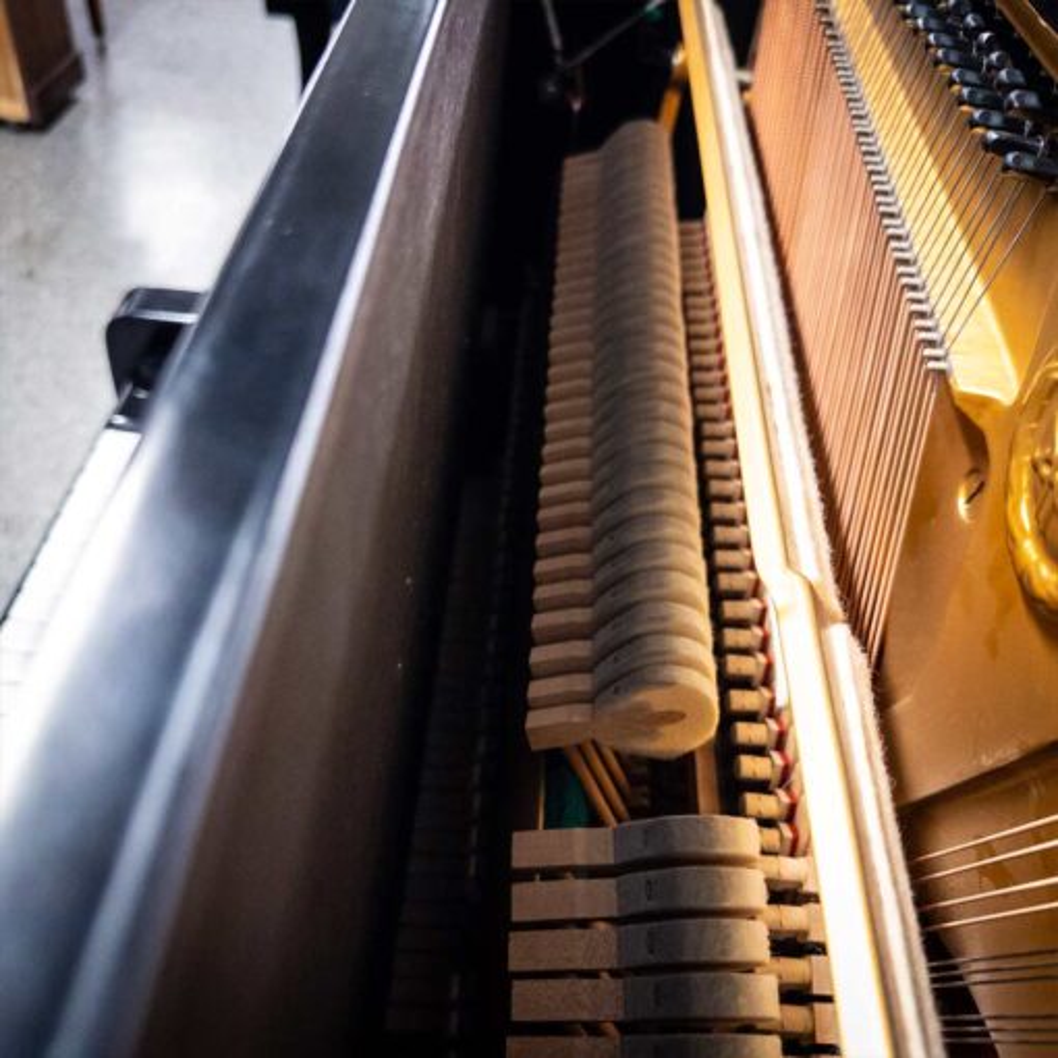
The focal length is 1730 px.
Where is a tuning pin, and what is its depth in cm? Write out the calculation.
Position in the image: (1011, 144)
Opposite edges: (982, 142), (1042, 144)
Apparent size = √((1042 − 982)² + (144 − 142)²) = 60 px
True size ≈ 2.6 cm
Depth = focal length × true size ÷ apparent size = 1730 × 2.6 ÷ 60 = 75.0 cm
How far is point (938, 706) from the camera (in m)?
0.762
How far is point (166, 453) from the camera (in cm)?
59.8
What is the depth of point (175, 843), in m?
0.516
